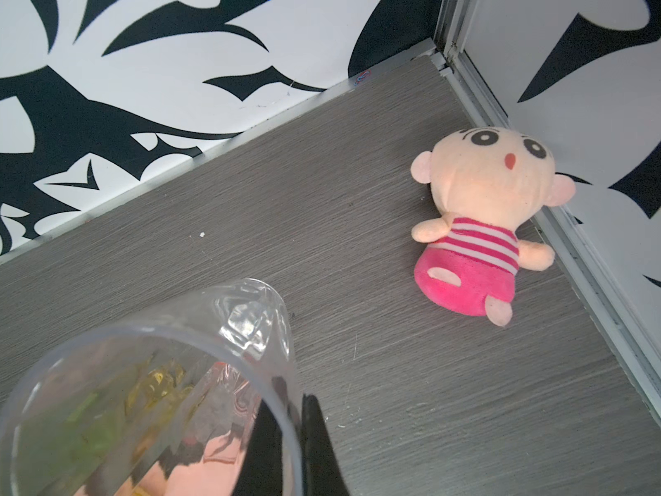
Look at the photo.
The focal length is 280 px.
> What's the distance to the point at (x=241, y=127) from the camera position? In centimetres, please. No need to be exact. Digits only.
45
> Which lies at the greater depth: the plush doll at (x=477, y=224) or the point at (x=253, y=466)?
plush doll at (x=477, y=224)
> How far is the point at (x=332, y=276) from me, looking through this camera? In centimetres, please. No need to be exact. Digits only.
36
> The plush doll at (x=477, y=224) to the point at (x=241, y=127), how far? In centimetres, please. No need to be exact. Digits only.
37
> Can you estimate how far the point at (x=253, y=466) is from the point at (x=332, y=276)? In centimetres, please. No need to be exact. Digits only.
29
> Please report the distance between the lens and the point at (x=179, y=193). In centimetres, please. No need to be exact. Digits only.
42
